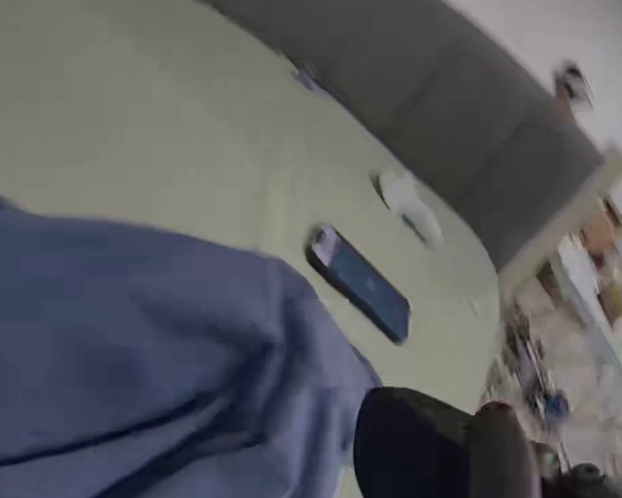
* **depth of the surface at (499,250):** 0.70 metres
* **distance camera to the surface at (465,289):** 0.62 metres
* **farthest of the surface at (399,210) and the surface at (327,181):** The surface at (399,210)
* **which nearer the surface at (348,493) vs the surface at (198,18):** The surface at (348,493)
